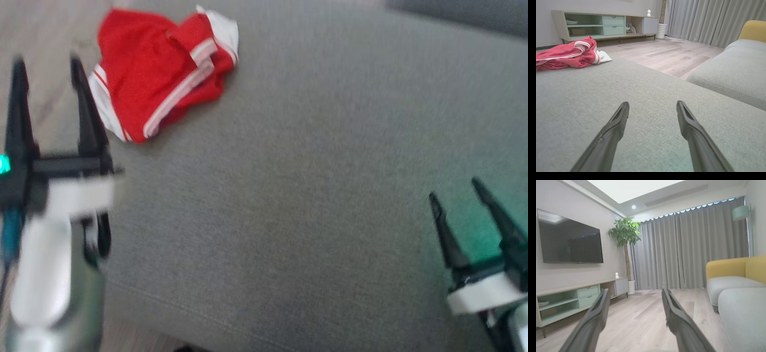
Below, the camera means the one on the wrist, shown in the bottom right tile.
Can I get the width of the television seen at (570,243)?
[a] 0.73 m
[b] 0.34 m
a
